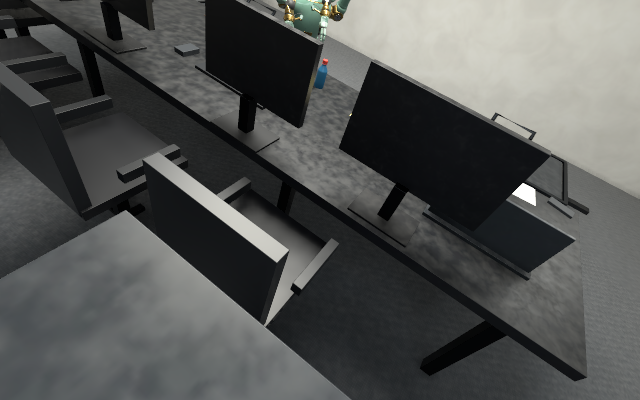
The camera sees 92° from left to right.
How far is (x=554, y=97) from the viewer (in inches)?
139.73

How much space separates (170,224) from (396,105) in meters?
0.785

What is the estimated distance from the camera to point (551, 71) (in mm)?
3446

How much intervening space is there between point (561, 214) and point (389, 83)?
1265 millimetres

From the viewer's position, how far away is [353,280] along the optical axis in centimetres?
185.7

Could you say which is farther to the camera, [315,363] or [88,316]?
[315,363]

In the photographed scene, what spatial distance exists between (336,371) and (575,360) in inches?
37.23

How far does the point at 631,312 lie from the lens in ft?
7.508

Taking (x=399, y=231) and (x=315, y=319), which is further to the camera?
(x=315, y=319)

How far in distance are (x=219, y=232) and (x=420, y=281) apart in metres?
1.565

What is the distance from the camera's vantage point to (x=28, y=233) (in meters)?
1.553

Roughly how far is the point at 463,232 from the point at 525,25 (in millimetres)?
3379

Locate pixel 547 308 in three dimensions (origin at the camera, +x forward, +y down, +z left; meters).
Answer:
(1.115, 0.393, -0.824)

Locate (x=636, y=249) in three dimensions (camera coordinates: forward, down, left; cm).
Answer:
(287.5, 46.2, -295.4)

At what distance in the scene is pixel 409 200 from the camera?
52.26 inches

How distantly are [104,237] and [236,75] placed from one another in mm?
1039

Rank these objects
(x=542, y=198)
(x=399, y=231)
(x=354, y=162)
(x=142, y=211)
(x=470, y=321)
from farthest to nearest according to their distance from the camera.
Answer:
(x=470, y=321) → (x=142, y=211) → (x=542, y=198) → (x=354, y=162) → (x=399, y=231)

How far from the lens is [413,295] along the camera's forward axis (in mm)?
1895

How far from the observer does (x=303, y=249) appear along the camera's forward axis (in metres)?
1.295

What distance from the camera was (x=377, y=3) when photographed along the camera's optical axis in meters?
4.046

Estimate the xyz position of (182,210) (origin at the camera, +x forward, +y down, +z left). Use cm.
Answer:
(83.4, 2.8, 37.2)

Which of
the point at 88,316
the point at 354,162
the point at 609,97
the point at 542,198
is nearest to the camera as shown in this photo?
the point at 88,316

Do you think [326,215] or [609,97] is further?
[609,97]
